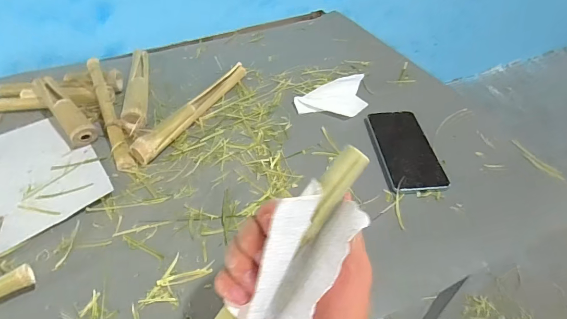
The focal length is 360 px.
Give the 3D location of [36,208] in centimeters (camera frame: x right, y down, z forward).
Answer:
(-30.9, 6.2, 45.1)

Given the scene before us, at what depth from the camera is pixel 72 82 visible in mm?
601

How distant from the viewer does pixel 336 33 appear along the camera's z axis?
2.479 feet

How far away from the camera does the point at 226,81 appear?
0.62 meters

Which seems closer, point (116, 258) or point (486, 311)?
point (116, 258)

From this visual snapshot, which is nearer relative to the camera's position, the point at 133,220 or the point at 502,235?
the point at 133,220

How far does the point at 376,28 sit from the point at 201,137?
1274 mm

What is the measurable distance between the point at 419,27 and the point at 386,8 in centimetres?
58.8

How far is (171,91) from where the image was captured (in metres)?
0.64

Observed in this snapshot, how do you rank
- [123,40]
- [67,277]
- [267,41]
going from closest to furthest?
[67,277] < [267,41] < [123,40]

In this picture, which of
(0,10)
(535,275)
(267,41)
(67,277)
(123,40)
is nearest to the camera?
(67,277)

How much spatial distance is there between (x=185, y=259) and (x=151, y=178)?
0.461 feet

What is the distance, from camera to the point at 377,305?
1217 millimetres

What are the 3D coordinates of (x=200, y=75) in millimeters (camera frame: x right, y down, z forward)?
(-155, -157, 677)

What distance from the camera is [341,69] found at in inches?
26.80

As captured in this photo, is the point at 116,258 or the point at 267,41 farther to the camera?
the point at 267,41

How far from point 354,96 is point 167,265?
0.38 meters

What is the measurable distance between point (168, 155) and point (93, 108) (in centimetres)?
17.4

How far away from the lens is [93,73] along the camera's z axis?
59.1 cm

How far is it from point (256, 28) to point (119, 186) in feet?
1.61

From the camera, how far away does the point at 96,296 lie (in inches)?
14.59

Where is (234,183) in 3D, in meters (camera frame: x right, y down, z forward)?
(-0.065, 0.032, 0.481)

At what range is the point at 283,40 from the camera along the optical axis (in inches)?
29.78
